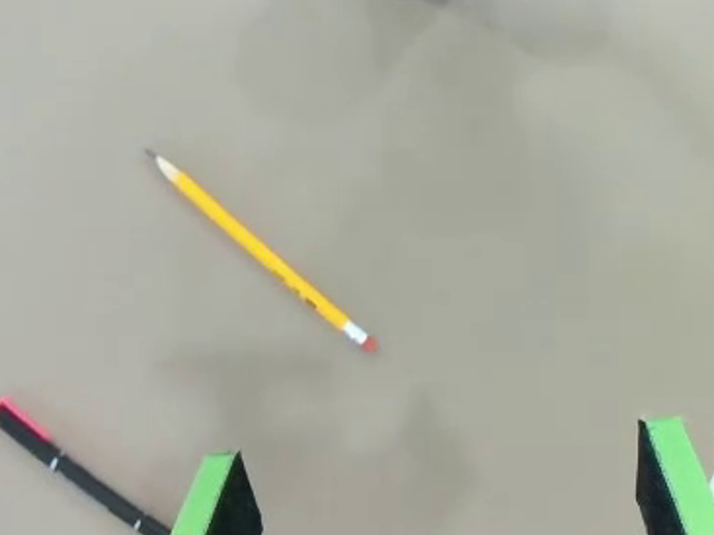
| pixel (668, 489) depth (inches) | 4.3 |
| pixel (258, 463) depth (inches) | 13.8 |
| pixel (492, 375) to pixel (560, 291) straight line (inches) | 2.4 |
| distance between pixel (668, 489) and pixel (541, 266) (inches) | 11.1 |
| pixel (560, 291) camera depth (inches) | 15.1 |
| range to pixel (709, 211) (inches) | 15.8 |
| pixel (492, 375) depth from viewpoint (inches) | 14.6 |
